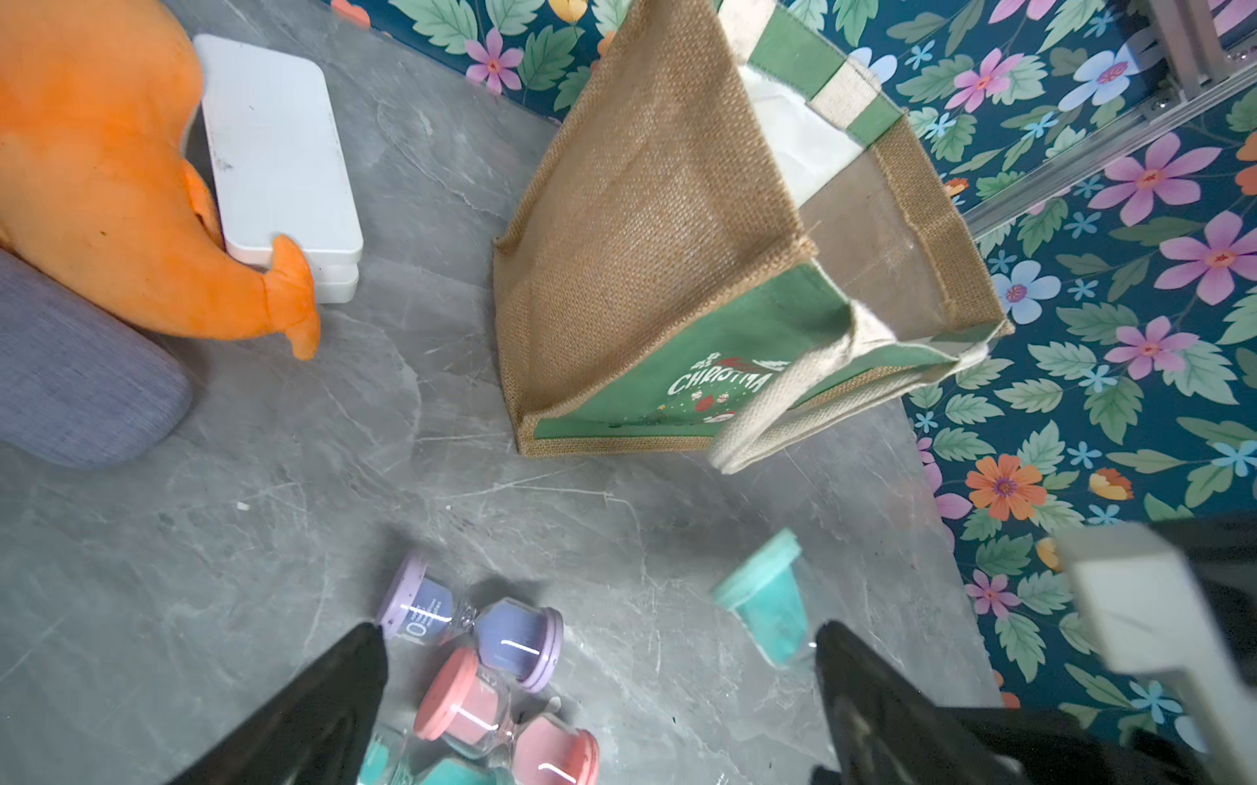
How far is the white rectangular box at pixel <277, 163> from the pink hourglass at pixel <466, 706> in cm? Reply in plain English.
That's roughly 30.2 centimetres.
